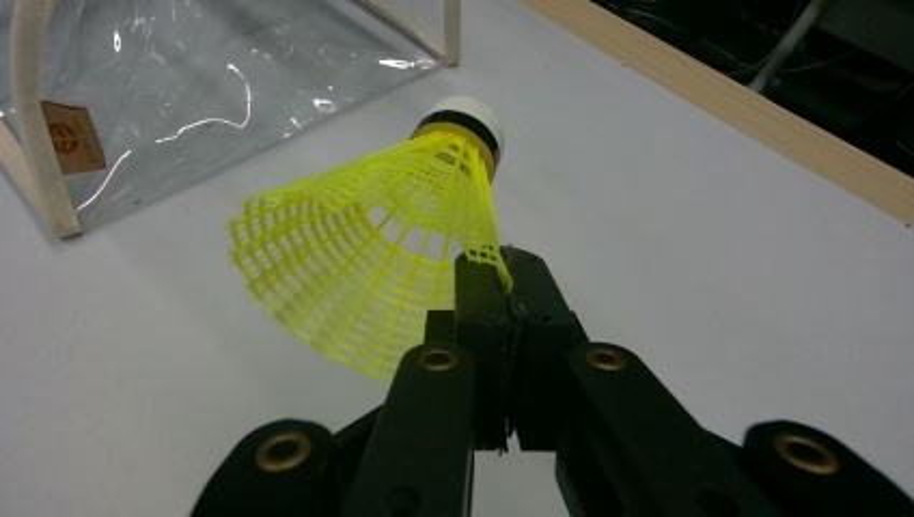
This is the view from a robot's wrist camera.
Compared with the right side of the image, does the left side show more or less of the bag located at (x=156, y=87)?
more

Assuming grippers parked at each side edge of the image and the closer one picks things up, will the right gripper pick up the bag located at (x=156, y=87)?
no

